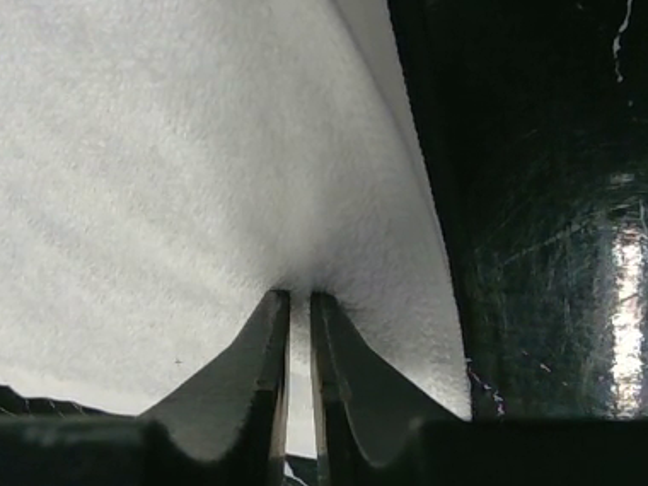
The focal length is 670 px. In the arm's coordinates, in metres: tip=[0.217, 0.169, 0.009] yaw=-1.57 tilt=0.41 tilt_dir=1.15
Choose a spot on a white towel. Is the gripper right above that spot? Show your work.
White towel: pixel (82, 104)
Spot straight below the gripper: (302, 302)
Offset right in the picture ≈ -0.046 m
Offset up in the picture ≈ 0.043 m
Picture right, in the arm's axes = (cos(yaw), sin(yaw)) = (cos(-1.57), sin(-1.57)) = (0.001, -1.000)
Picture up, in the arm's axes = (-sin(yaw), cos(yaw)) = (1.000, 0.001)
Move = offset right × picture right + offset up × picture up = -0.046 × (0.001, -1.000) + 0.043 × (1.000, 0.001) = (0.043, 0.046) m
Target = tip + move = (0.217, 0.169) + (0.043, 0.046) = (0.260, 0.215) m
Distance to move = √(0.043² + 0.046²) = 0.063 m
Lined up (within 0.02 m)? 0.063 ≥ 0.02, so no
